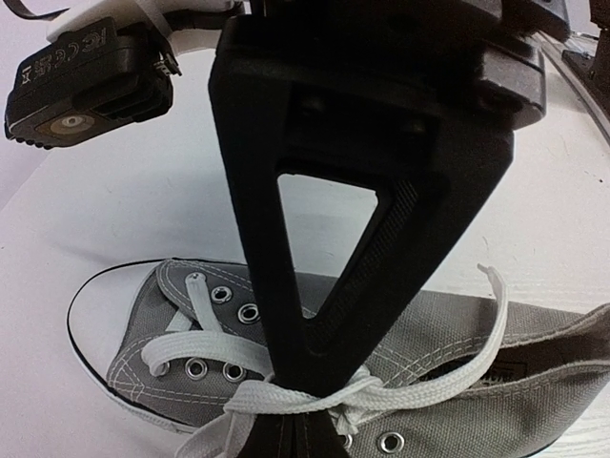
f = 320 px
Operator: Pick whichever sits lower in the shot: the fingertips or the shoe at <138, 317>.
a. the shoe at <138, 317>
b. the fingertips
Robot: b
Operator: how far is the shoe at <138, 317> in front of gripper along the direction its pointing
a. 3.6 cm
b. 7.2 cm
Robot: a
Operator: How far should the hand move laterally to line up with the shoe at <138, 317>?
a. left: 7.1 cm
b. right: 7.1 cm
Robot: a
